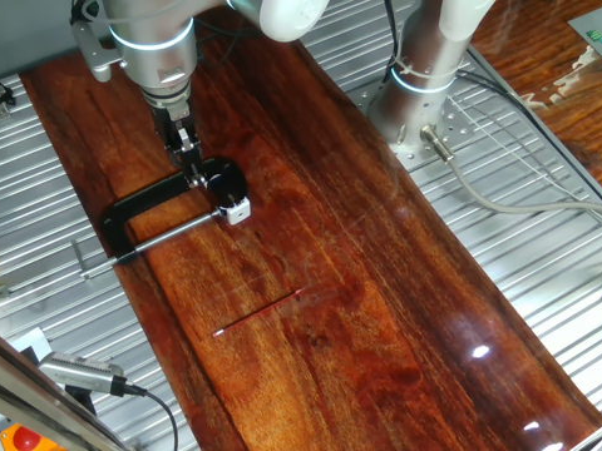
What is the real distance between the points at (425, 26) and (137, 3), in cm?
53.3
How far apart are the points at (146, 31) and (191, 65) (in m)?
0.10
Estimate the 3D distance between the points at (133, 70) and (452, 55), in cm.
56.7
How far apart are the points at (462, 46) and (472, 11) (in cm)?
9.0
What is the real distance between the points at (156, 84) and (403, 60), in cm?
50.8
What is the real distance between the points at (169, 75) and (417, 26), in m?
0.47
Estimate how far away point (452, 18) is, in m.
0.91
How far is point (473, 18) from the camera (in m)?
0.93
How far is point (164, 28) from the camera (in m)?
0.66
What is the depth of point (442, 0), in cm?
89.0
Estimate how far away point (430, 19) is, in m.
0.94
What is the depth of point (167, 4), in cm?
63.6
